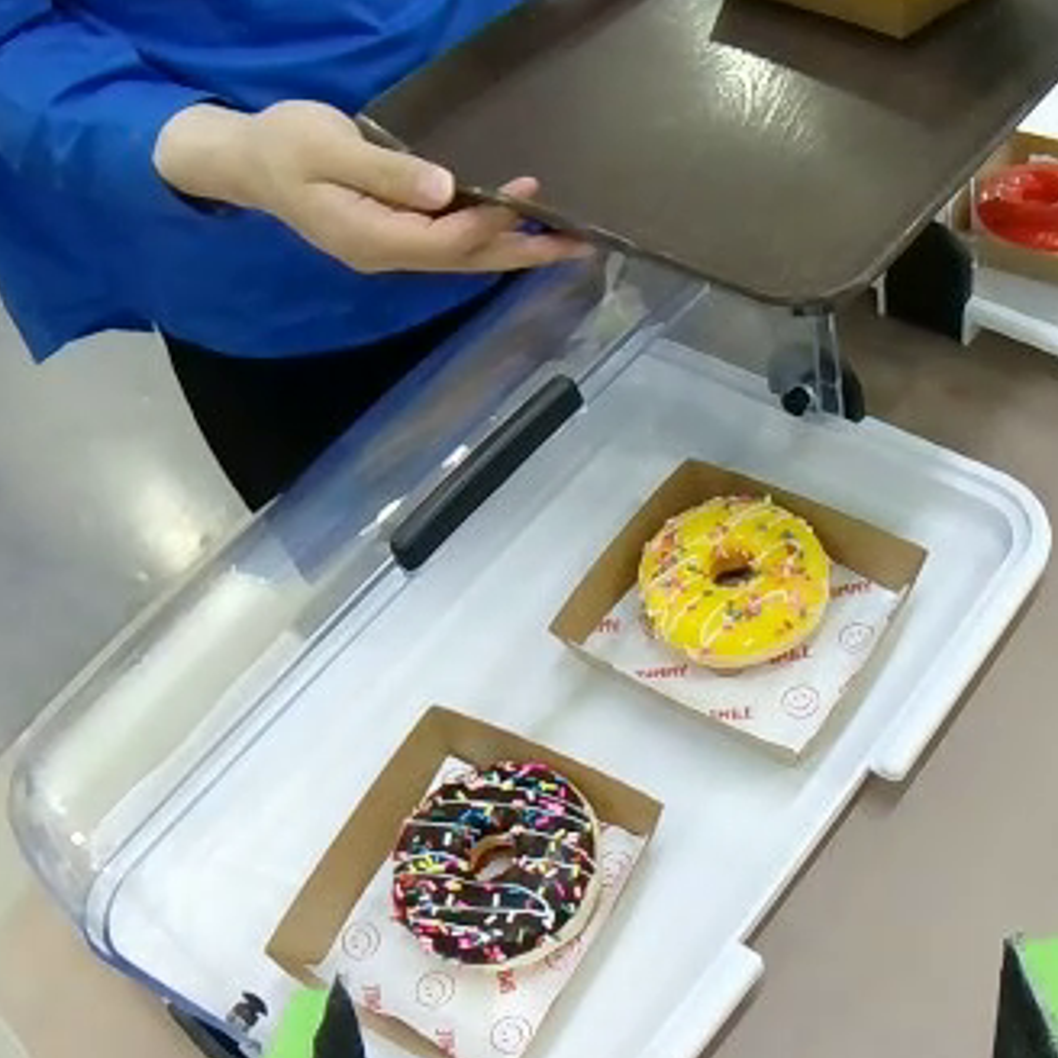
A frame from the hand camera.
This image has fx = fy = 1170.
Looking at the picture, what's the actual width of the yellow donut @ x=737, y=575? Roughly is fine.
Around 9 cm.
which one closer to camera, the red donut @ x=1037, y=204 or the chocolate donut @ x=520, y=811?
The chocolate donut.
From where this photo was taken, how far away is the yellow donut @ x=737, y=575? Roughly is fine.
Around 58 cm.
